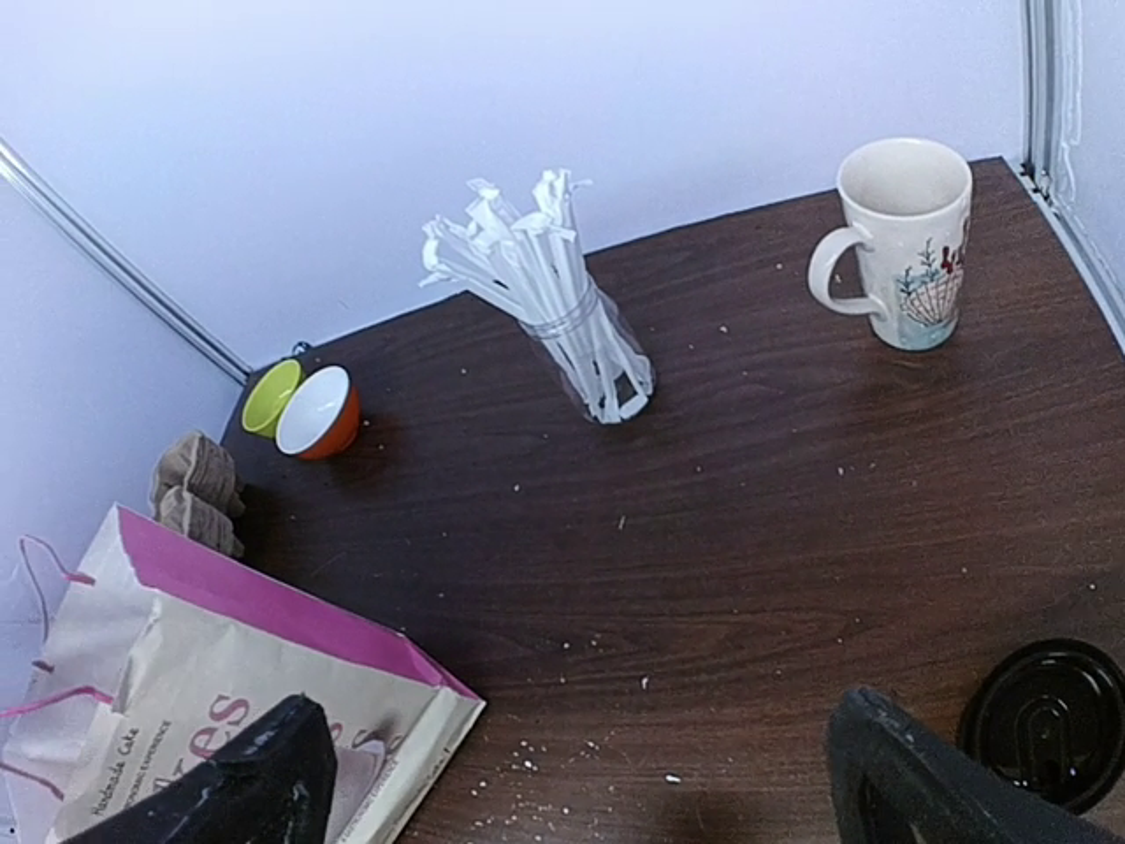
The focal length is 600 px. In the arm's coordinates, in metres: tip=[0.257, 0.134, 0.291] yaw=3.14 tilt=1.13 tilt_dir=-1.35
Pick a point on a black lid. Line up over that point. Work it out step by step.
Black lid: pixel (1045, 720)
Spot straight below the gripper: (786, 776)
Gap right in the picture ≈ 0.142 m
Gap up in the picture ≈ -0.009 m (measured parallel to the ground, though from here the point appears above the landing spot)
Picture right, in the arm's axes = (cos(yaw), sin(yaw)) = (cos(3.14), sin(3.14)) = (-1.000, 0.002)
Picture up, in the arm's axes = (-sin(yaw), cos(yaw)) = (-0.002, -1.000)
Move = gap right · picture right + gap up · picture up = 0.142 · (-1.000, 0.002) + (-0.009) · (-0.002, -1.000) = (-0.142, 0.009) m
Target = tip + move = (0.257, 0.134) + (-0.142, 0.009) = (0.115, 0.143) m
Distance to move = √((-0.142)² + 0.009²) = 0.142 m
Lined up before moving (within 0.02 m)? 0.142 ≥ 0.02, so no
